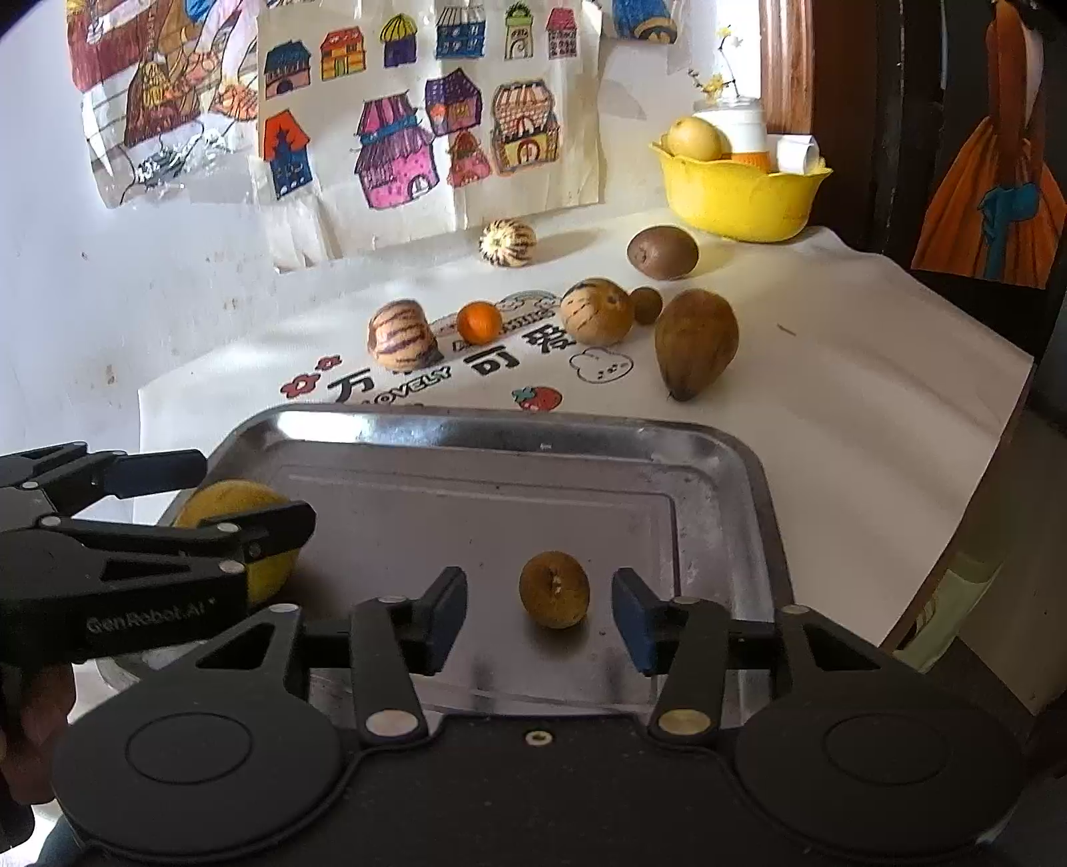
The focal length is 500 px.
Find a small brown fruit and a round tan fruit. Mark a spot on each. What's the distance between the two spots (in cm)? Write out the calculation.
Small brown fruit: at (554, 589), depth ≈ 17.4 cm
Round tan fruit: at (595, 312), depth ≈ 31.4 cm
Offset in the image plane ≈ 14.5 cm
Depth offset = 31.4 − 17.4 = 14.0 cm
Total distance = √(offset in the image plane² + depth offset²) = √(14.5² + 14.0²) = 20.2 cm
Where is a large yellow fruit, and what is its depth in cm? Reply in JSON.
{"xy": [267, 574], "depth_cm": 17.8}
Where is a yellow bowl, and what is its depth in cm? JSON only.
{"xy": [741, 194], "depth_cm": 42.0}
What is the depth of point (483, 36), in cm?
35.0
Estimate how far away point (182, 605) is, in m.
0.10
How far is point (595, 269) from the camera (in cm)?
44.5
